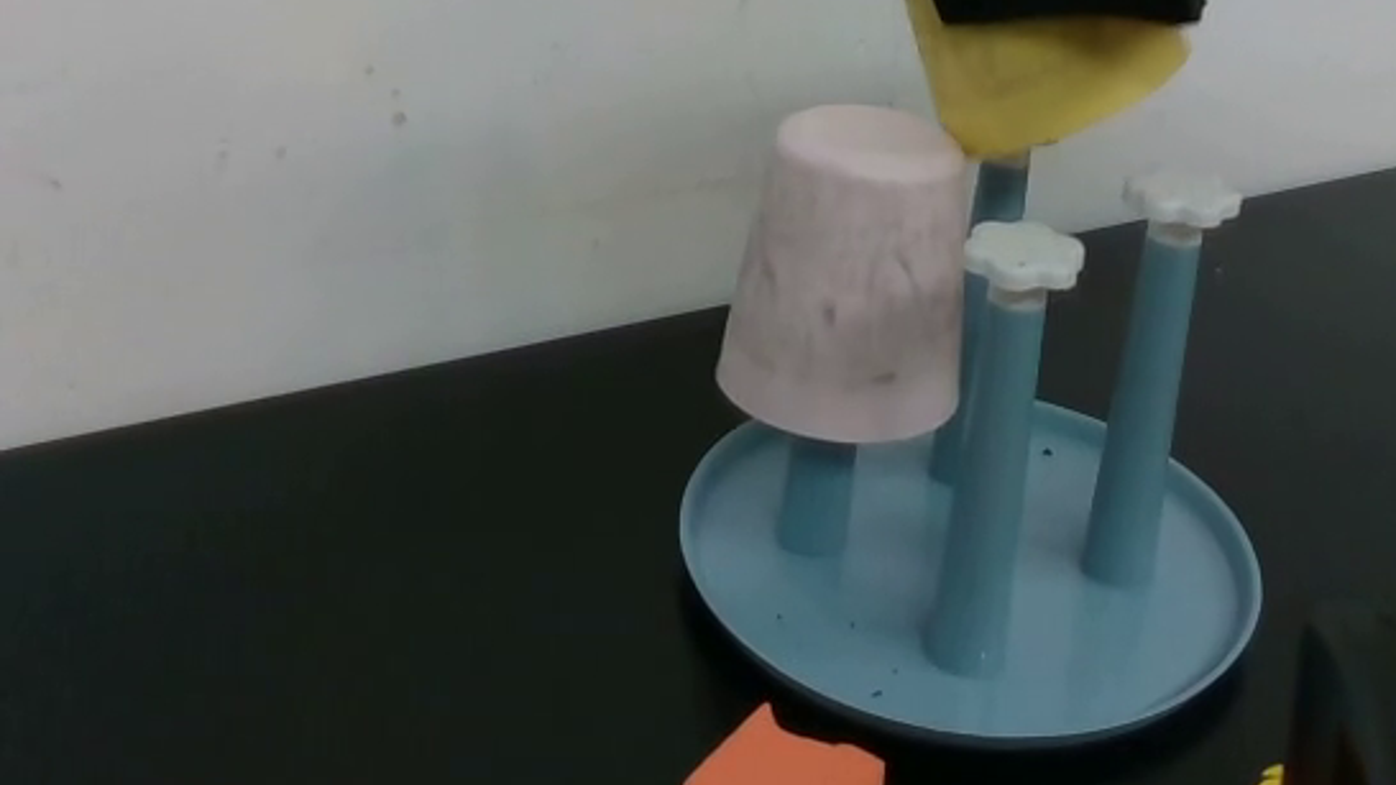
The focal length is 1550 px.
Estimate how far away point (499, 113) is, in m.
0.602
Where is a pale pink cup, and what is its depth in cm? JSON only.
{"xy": [845, 326], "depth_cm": 46.9}
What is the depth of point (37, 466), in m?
0.537
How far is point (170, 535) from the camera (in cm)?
50.9
